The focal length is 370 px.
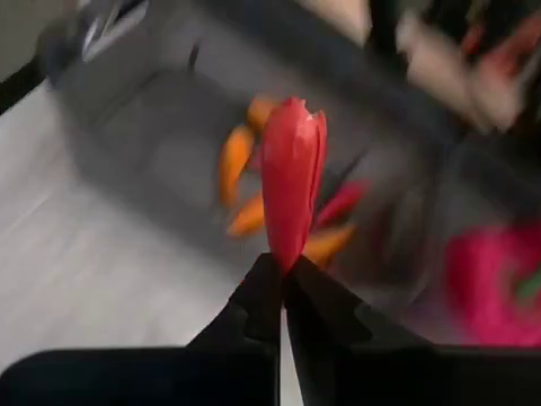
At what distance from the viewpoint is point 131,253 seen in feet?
0.65

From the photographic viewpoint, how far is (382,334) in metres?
0.06

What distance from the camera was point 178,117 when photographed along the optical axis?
0.791ft

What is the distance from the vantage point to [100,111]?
0.22 m

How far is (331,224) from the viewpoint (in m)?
0.25

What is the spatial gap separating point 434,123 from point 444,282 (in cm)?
17.2

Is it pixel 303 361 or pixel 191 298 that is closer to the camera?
pixel 303 361

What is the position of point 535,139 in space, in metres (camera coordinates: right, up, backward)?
(0.226, 0.054, -0.325)

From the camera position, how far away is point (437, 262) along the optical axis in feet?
0.62

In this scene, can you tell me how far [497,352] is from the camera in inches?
1.46

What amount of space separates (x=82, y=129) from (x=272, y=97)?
140 millimetres

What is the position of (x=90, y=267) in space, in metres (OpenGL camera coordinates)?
(-0.095, -0.034, -0.186)

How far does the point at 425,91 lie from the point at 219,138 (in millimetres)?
185

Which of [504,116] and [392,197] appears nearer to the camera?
[392,197]

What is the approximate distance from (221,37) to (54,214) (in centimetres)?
17.8

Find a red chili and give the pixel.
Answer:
(292,169)

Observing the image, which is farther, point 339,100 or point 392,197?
point 339,100

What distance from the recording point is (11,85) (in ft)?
0.68
